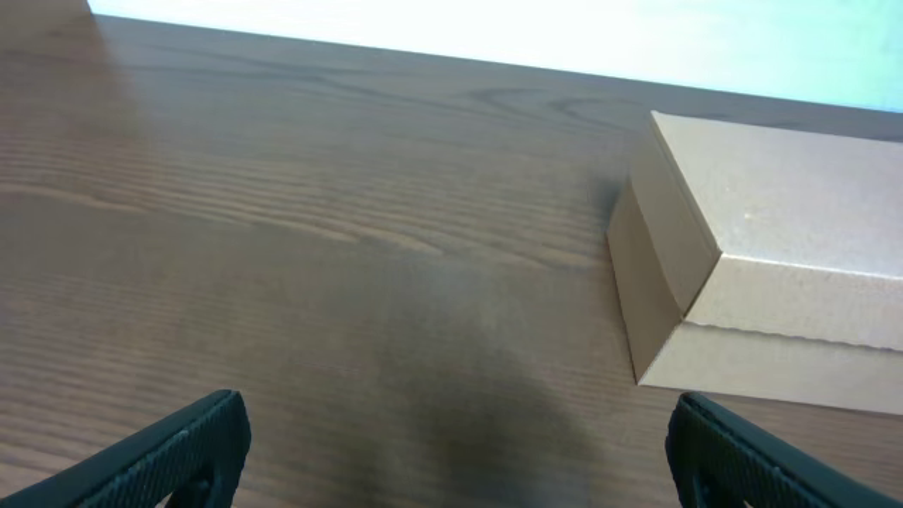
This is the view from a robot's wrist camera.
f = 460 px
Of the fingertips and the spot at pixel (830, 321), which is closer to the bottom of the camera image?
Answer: The fingertips.
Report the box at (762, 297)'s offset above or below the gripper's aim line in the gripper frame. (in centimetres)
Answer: Down 3.2 cm.
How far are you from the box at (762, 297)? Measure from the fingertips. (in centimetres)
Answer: 17.1 cm.
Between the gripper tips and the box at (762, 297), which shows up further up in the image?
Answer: The box at (762, 297).
